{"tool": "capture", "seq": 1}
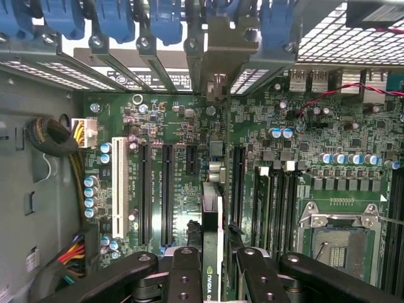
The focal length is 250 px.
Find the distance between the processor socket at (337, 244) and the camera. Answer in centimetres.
22.4
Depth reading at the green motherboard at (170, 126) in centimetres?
21.6
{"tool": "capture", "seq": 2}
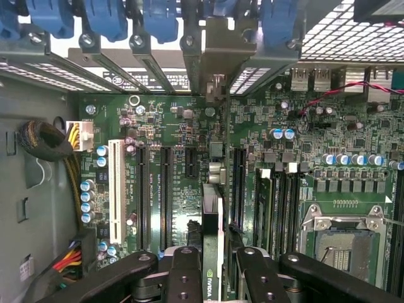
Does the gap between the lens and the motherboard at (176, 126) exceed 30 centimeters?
no
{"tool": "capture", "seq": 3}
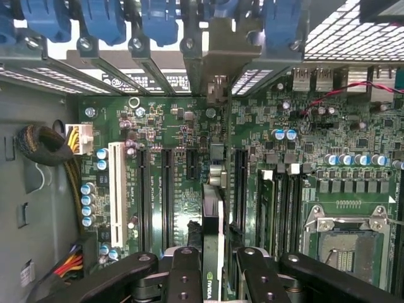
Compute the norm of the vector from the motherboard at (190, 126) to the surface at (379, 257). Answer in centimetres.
20.3
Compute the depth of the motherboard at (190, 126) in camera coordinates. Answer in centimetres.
20.7
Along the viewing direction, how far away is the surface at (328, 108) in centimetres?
19.4
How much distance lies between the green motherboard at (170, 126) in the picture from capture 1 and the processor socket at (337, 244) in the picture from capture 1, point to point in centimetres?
18.5
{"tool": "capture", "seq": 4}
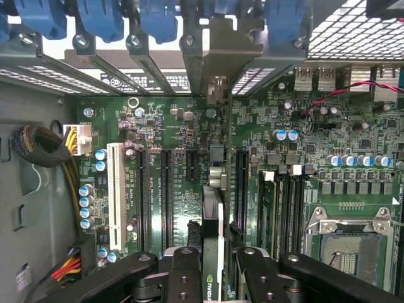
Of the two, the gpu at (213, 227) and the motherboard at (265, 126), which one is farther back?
motherboard
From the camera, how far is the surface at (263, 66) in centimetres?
10.6
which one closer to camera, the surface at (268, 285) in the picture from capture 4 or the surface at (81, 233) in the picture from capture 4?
surface at (268, 285) in the picture from capture 4
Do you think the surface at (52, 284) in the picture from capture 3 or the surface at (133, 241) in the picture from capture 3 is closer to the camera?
surface at (52, 284) in the picture from capture 3
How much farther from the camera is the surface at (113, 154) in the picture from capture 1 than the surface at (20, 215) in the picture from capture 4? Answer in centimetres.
5.6
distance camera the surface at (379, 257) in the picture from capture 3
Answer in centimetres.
21.8
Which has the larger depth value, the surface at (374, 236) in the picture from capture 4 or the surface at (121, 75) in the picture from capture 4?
surface at (374, 236) in the picture from capture 4
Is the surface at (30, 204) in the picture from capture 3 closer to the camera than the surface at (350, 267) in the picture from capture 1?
yes
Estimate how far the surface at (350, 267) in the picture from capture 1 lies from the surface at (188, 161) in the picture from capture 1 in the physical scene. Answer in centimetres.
17.9
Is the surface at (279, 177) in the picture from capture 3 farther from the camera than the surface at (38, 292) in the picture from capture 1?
yes
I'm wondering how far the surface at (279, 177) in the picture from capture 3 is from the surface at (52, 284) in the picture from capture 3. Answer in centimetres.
18.3
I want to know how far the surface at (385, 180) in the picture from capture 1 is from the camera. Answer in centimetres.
22.1
